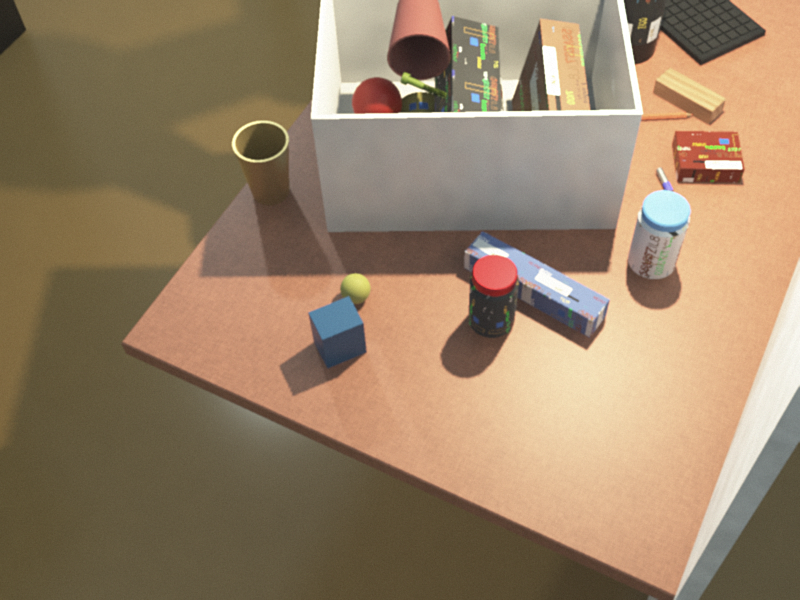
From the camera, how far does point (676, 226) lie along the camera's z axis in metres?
1.258

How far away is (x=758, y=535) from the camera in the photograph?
185.4 centimetres

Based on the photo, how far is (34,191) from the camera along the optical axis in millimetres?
2391

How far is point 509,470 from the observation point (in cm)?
119.9

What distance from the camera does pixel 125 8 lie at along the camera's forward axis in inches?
108.71

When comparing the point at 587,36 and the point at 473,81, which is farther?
the point at 587,36

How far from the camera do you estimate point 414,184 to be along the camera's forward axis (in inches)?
52.37

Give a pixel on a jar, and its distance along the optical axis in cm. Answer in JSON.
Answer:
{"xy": [659, 234], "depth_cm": 127.1}

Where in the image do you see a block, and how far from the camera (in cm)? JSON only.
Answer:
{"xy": [689, 95], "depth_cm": 150.3}

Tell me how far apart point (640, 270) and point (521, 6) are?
0.424 meters

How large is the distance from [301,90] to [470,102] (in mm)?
1305

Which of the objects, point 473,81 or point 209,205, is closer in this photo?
point 473,81

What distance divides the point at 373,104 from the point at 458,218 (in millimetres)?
201

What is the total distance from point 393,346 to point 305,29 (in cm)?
160.7

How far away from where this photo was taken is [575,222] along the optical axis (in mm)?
1391

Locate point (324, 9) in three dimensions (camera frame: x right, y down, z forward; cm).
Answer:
(-10.0, -38.6, 134.9)

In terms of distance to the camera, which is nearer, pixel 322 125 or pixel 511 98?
pixel 322 125

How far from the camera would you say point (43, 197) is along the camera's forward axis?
238.0cm

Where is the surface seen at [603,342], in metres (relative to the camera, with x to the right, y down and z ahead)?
(0.260, 0.054, 1.296)
